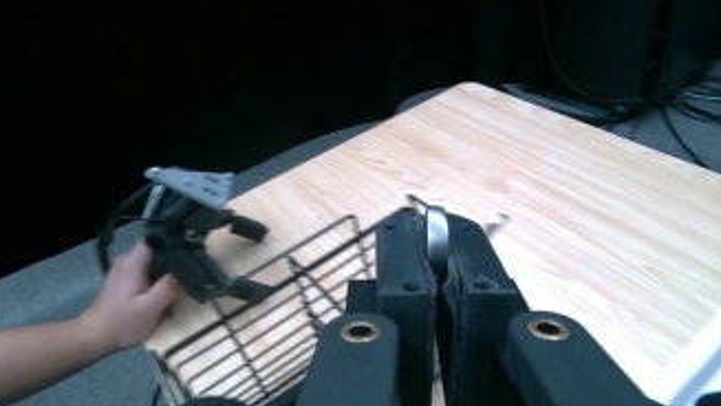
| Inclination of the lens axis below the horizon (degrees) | 38 |
